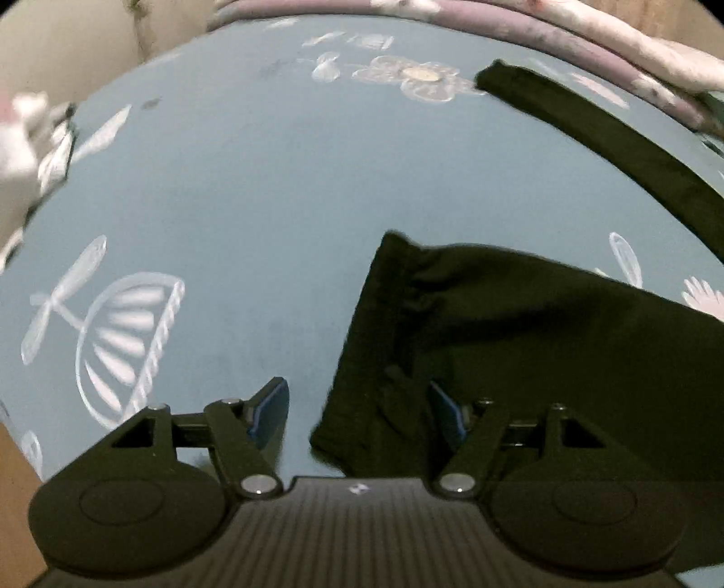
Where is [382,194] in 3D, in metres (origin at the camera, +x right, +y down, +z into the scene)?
(0.017, -0.079, 0.234)

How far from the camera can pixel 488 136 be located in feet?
0.962

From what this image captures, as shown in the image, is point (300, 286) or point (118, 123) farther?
point (118, 123)

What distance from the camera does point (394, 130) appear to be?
288mm

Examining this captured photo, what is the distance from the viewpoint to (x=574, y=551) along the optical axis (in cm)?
3.5

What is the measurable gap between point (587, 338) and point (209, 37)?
1006 millimetres

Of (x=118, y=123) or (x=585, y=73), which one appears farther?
(x=585, y=73)

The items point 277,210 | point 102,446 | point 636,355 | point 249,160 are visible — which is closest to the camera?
point 102,446

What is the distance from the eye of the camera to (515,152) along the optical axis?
0.918 feet

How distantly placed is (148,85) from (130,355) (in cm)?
55.2

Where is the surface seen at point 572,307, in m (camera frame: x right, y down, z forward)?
(0.117, 0.001, 0.160)

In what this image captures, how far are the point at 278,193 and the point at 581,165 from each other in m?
0.309

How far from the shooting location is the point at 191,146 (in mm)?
279

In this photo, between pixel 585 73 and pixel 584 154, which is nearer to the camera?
pixel 584 154

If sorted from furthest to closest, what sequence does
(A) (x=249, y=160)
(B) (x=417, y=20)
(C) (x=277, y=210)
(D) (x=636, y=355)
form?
(B) (x=417, y=20)
(A) (x=249, y=160)
(C) (x=277, y=210)
(D) (x=636, y=355)

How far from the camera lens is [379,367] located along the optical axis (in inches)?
6.28

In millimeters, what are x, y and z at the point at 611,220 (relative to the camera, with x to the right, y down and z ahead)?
(230, -78, 238)

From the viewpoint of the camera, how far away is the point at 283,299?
186mm

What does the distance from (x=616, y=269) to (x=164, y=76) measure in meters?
0.721

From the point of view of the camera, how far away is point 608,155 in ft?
0.967

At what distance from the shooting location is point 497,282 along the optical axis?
170 mm

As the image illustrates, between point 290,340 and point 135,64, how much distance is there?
1.550 metres

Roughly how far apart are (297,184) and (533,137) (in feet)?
0.867
